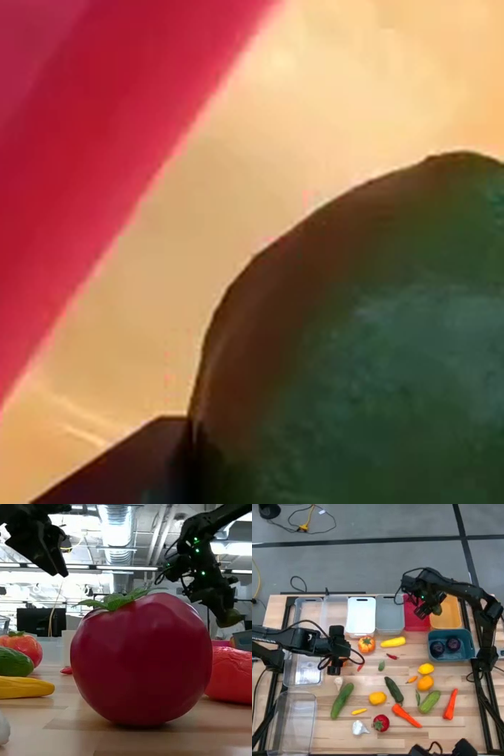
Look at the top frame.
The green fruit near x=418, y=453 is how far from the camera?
89mm.
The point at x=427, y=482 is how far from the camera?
90mm.
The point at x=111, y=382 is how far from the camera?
241mm.
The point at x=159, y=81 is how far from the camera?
161mm.
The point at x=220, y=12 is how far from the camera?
154mm.
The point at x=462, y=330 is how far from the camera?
89mm.
